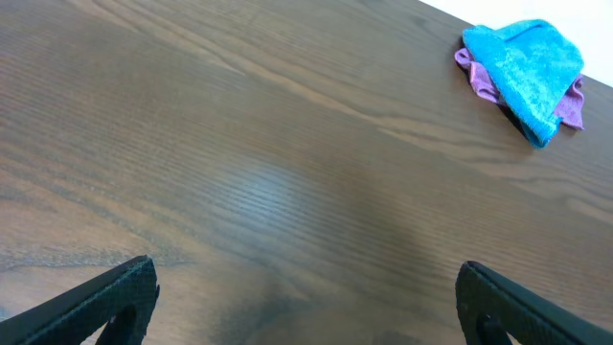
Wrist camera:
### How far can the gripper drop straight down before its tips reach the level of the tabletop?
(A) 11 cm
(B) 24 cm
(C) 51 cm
A

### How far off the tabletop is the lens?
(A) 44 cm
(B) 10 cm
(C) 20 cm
C

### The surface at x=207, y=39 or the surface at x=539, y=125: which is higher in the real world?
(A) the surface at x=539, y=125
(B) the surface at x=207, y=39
A

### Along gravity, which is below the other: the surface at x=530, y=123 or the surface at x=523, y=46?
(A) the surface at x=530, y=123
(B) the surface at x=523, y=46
A

